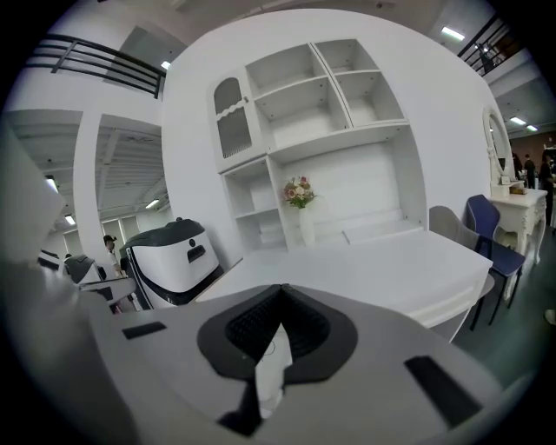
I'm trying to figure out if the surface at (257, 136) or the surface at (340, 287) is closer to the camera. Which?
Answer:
Comparing the surface at (257, 136) and the surface at (340, 287), the smaller distance from the camera belongs to the surface at (340, 287).
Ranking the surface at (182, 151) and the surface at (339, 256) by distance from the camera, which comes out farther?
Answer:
Comparing how far the surface at (182, 151) and the surface at (339, 256) are from the camera, the farther is the surface at (182, 151).
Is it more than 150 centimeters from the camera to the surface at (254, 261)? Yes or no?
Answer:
No.
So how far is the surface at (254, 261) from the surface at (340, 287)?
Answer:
Between the surface at (254, 261) and the surface at (340, 287), the distance is 45 centimeters.
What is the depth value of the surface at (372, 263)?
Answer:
The depth of the surface at (372, 263) is 39 centimeters.
